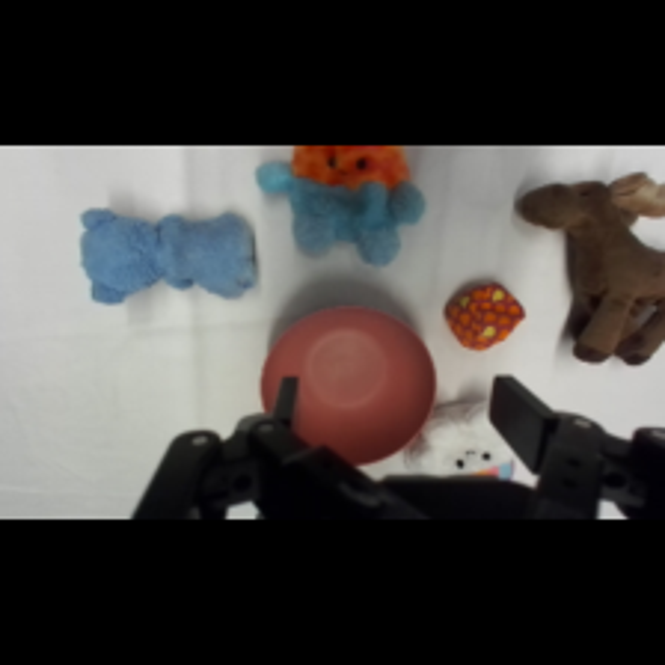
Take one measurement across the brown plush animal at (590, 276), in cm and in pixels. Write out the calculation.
Real size ≈ 17.1 cm
Opposite edges: (590, 182), (590, 360)
Size in the image = 360 - 182 = 178 px
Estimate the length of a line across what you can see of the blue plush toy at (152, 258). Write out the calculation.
Real size ≈ 14.8 cm
Opposite edges: (84, 258), (253, 258)
Size in the image = 253 - 84 = 169 px
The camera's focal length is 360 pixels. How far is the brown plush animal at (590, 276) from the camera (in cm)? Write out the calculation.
Depth = focal length · real size / size in the image = 360 · 17.1 / 178 = 34.6 cm
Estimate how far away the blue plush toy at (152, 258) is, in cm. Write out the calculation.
Depth = focal length · real size / size in the image = 360 · 14.8 / 169 = 31.5 cm
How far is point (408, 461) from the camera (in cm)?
40.6
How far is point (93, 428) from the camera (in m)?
0.441
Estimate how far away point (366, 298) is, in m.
0.395
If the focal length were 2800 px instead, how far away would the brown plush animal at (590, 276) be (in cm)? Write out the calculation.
Depth = focal length · real size / size in the image = 2800 · 17.1 / 178 = 269.0 cm
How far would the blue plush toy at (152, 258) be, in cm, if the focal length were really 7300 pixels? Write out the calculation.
Depth = focal length · real size / size in the image = 7300 · 14.8 / 169 = 639.3 cm
